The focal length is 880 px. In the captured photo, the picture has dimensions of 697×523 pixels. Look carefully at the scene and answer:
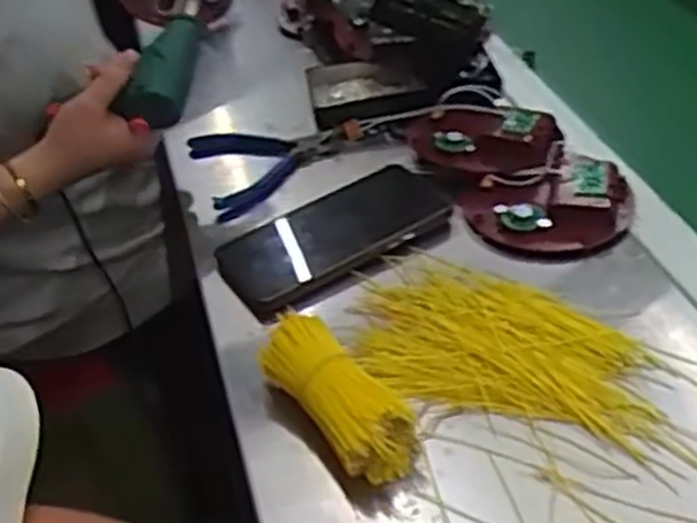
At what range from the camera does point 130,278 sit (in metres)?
0.97

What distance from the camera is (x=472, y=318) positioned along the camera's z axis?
563mm

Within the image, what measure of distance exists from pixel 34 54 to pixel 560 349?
0.53 metres

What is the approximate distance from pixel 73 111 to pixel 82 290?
260 millimetres

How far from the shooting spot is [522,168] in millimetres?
681

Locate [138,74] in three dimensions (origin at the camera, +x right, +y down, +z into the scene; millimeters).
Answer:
(-169, -151, 711)

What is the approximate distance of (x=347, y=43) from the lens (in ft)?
2.87

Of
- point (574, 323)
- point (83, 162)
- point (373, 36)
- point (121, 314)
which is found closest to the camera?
point (574, 323)

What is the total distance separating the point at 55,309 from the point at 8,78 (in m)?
0.27

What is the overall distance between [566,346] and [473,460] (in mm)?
97

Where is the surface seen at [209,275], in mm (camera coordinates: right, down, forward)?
(-130, 13, 828)

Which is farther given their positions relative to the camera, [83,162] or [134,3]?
[134,3]

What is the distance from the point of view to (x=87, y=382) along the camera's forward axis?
1107 millimetres

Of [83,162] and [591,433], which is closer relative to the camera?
[591,433]

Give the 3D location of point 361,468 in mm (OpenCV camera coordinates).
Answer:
(7, 112, 477)

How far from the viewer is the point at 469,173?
696 mm

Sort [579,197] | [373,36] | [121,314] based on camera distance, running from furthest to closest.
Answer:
[121,314], [373,36], [579,197]

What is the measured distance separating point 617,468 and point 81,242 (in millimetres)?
593

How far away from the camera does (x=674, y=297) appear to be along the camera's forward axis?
23.03 inches

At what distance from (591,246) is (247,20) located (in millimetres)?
705

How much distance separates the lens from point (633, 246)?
627 millimetres

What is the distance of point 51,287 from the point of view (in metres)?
0.92
